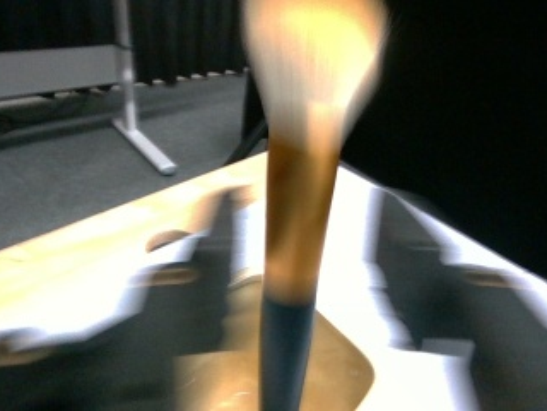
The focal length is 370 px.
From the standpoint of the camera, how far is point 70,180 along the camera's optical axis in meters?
1.400

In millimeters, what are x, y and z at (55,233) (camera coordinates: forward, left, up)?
(359, 212, -27)

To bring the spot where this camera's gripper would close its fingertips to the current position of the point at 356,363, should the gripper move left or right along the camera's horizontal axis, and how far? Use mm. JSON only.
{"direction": "right", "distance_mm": 26}

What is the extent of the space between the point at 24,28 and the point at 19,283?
1.674 meters

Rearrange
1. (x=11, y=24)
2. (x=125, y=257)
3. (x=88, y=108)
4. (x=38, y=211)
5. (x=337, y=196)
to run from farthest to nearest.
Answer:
(x=88, y=108)
(x=11, y=24)
(x=38, y=211)
(x=337, y=196)
(x=125, y=257)

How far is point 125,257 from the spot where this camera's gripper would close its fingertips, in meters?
0.283

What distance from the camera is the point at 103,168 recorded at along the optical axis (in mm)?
1490

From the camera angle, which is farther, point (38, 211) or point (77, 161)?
point (77, 161)

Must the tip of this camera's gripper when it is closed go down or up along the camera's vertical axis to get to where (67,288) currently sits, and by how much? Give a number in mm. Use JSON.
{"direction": "down", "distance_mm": 63}

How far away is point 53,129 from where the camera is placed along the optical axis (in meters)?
1.667

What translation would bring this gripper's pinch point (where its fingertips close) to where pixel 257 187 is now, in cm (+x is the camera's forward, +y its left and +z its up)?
(36.0, 3.0, 3.0)

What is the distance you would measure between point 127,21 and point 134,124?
0.429 metres

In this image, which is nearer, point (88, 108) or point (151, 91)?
point (88, 108)

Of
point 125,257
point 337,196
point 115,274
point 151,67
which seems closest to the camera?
point 115,274

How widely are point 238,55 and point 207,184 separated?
2316 mm

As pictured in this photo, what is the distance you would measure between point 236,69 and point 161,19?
0.680m

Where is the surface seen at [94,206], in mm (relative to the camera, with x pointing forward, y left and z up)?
(1308, 632, -3)

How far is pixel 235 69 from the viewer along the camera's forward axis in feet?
8.475

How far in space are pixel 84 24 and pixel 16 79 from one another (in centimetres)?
51.4

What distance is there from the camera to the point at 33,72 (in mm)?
1362

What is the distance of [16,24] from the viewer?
149.9 cm

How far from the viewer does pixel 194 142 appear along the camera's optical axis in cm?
176.3

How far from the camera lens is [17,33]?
4.986 feet

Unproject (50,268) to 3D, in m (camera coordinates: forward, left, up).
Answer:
(0.327, 0.198, -0.055)

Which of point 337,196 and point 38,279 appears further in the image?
point 337,196

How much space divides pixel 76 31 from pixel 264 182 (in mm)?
1672

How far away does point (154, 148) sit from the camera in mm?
1598
